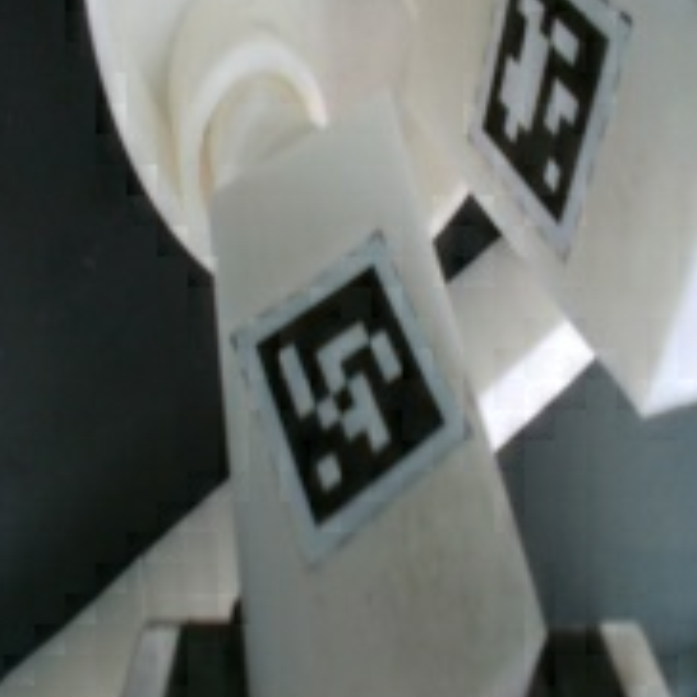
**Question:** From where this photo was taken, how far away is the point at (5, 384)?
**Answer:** About 16.4 cm

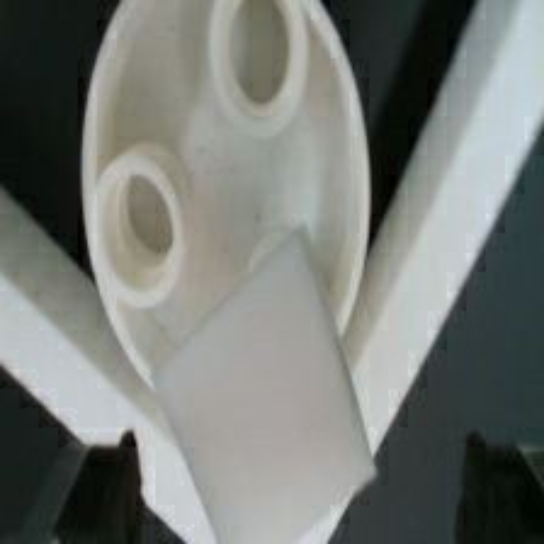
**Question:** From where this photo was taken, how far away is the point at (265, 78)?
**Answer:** About 14.8 cm

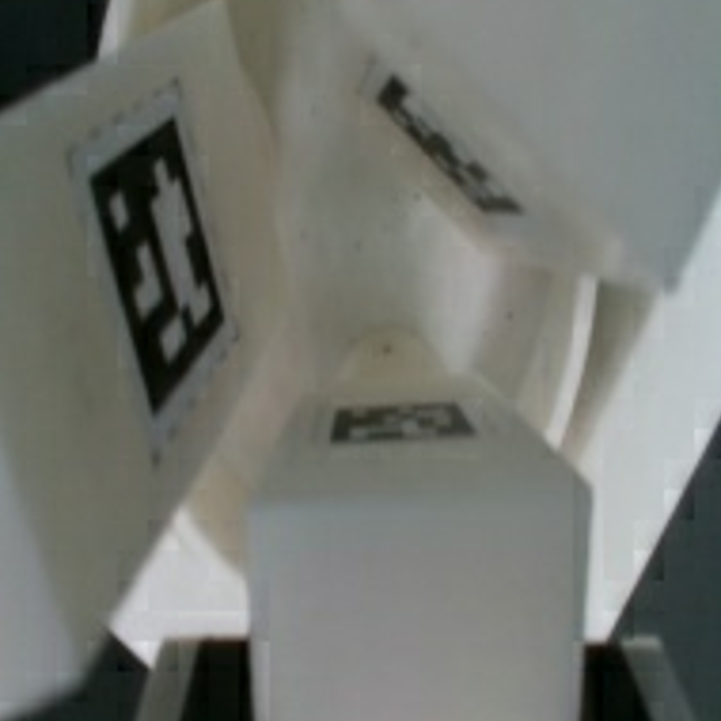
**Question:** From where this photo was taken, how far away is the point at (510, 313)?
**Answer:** About 14.4 cm

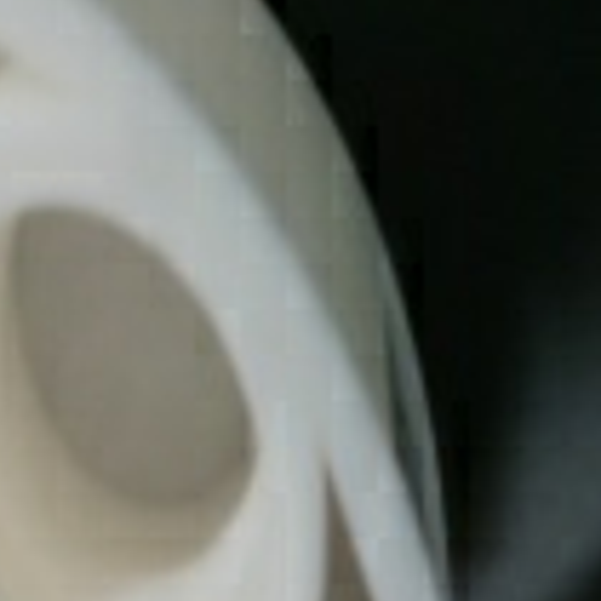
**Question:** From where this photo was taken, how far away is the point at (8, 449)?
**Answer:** About 7.5 cm

